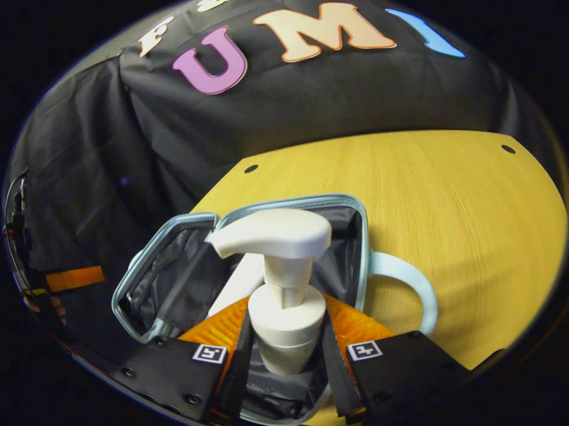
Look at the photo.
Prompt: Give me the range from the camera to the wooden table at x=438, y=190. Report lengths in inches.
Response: 10.8 inches.

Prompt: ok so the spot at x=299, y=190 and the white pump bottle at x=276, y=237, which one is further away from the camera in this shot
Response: The spot at x=299, y=190.

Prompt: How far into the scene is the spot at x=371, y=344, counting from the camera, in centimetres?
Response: 6.0 centimetres.

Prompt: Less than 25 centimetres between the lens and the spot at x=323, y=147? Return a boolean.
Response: False

